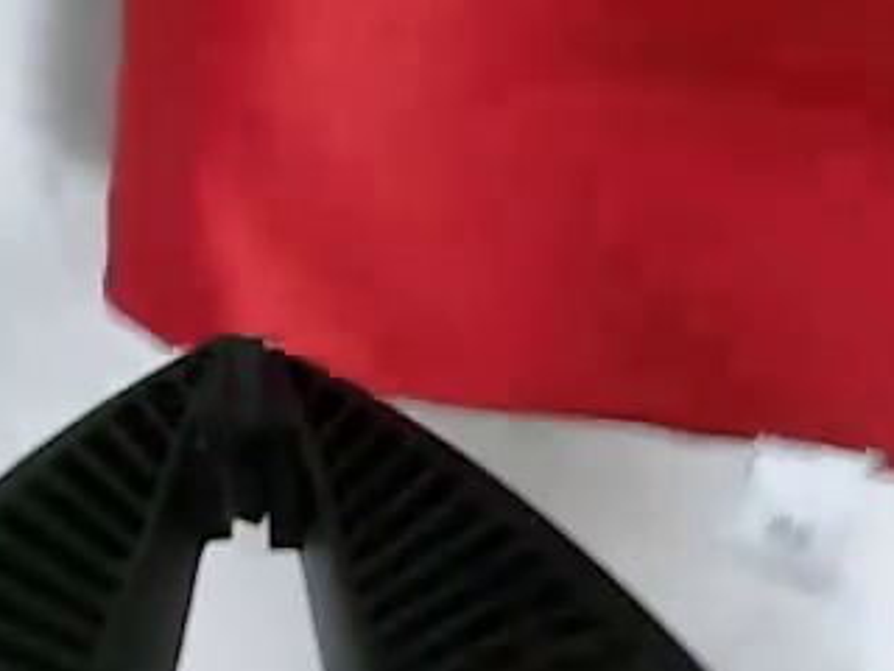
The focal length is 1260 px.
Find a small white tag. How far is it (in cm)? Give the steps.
Location: (805, 490)
Endpoints: (744, 495), (850, 523)
Span in pixels = √((850 − 744)² + (523 − 495)²) = 110 px
Physical span ≈ 1.9 cm
Depth = focal length × physical span / span in pixels = 1260 × 1.9 / 110 = 21.8 cm
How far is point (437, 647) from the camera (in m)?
0.088
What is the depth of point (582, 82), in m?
0.175
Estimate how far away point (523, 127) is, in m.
0.179
